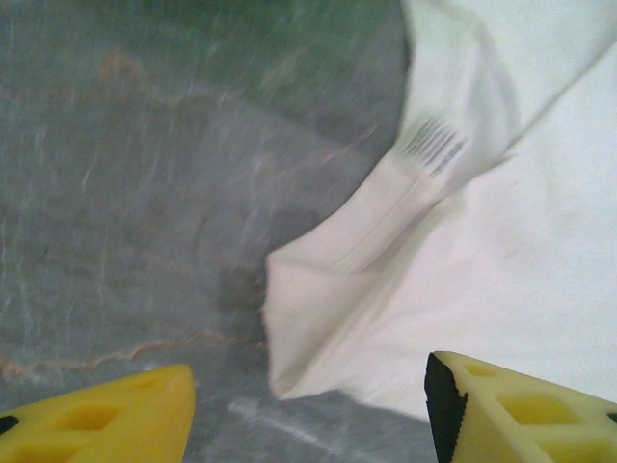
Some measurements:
Where does the small label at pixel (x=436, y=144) lie, in inches, relative to the point between the gripper's closed fingertips? Use camera axes x right, y down, z forward.
Answer:
[2.4, -3.0, 3.4]
